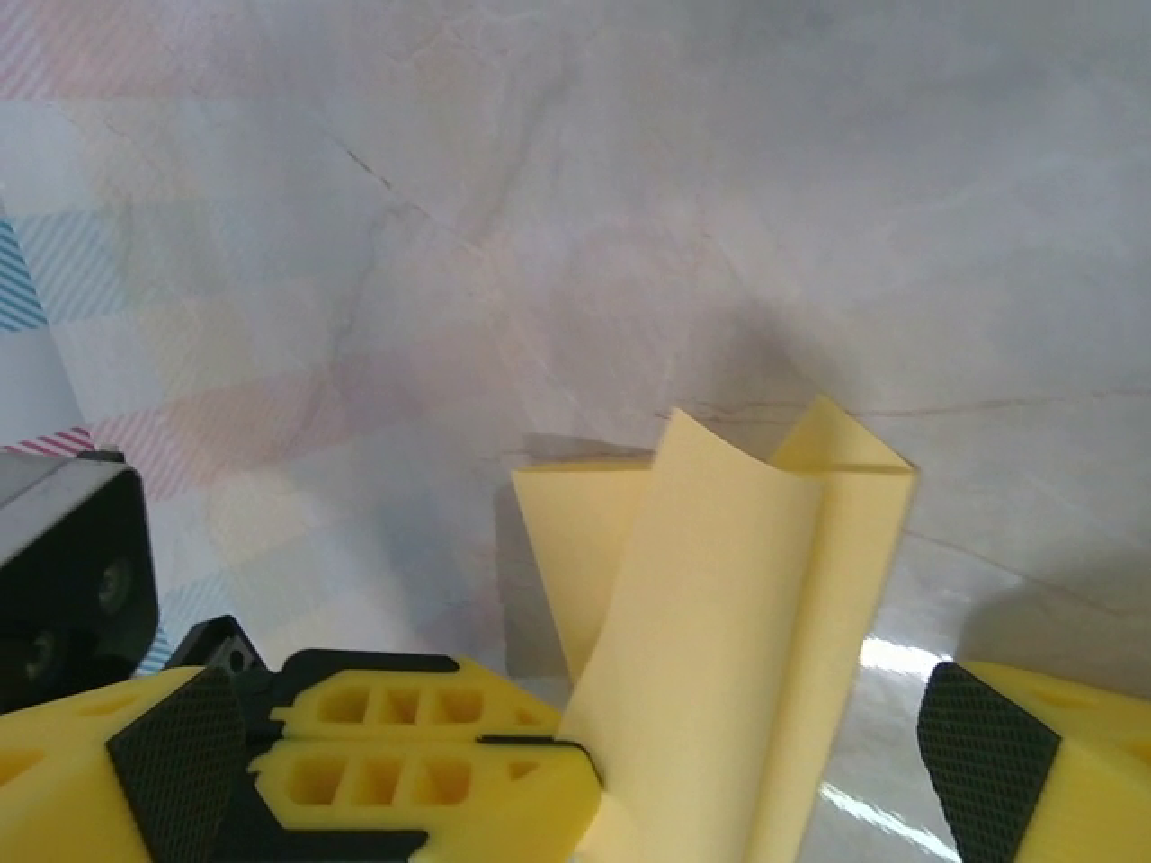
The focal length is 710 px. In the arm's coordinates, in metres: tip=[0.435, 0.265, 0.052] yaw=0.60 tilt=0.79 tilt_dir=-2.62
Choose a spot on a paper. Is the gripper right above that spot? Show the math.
Paper: at (745, 570)
Where the gripper would land: (687, 619)
Error right in the picture ≈ 0.009 m
Error up in the picture ≈ 0.013 m
Picture right, in the arm's axes = (cos(yaw), sin(yaw)) = (cos(0.60), sin(0.60)) = (0.825, 0.565)
Picture up, in the arm's axes = (-sin(yaw), cos(yaw)) = (-0.565, 0.825)
Move = error right × picture right + error up × picture up = 0.009 × (0.825, 0.565) + 0.013 × (-0.565, 0.825) = (0.000, 0.016) m
Target = tip + move = (0.435, 0.265) + (0.000, 0.016) = (0.435, 0.281) m
Length of the move = √(0.000² + 0.016²) = 0.016 m
Lined up (within 0.02 m)? 0.016 < 0.02, so yes
